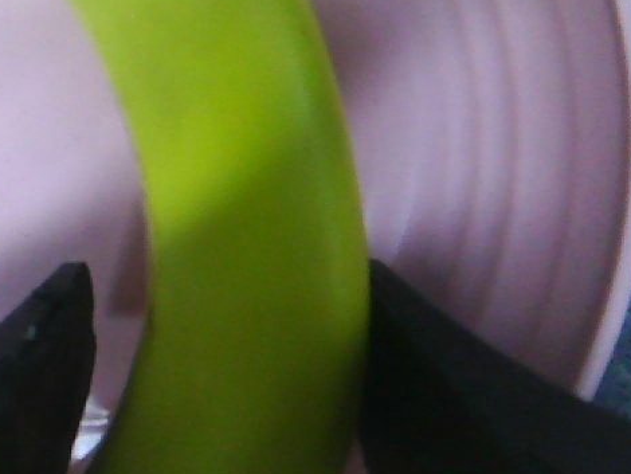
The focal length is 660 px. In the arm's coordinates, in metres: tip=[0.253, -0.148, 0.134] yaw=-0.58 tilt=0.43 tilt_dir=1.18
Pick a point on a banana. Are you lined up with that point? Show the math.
Banana: at (231, 196)
Going straight down, the gripper lands at: (216, 342)
Error right in the picture: about 0.002 m
Error up in the picture: about 0.025 m
Picture right, in the arm's axes = (cos(yaw), sin(yaw)) = (cos(-0.58), sin(-0.58)) = (0.836, -0.548)
Picture up, in the arm's axes = (-sin(yaw), cos(yaw)) = (0.548, 0.836)
Move = error right * picture right + error up * picture up = 0.002 * (0.836, -0.548) + 0.025 * (0.548, 0.836) = (0.015, 0.020) m
Goal = tip + move = (0.253, -0.148) + (0.015, 0.020) = (0.268, -0.128) m
Distance to move = sqrt(0.015^2 + 0.020^2) = 0.025 m
Lined up (within 0.02 m)? 0.025 >= 0.02, so no
